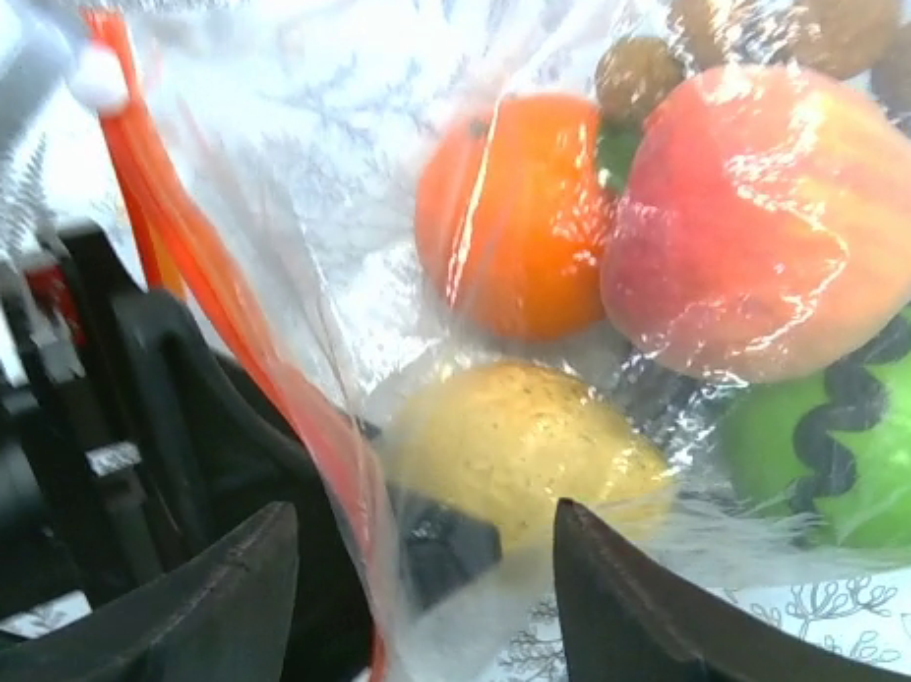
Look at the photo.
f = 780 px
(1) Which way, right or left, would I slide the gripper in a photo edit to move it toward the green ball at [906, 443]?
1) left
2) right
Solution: 2)
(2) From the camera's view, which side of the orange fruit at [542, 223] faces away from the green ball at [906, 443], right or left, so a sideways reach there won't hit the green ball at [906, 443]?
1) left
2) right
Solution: 1)
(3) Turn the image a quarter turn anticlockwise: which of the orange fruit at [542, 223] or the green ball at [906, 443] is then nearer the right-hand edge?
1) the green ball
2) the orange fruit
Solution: 1)
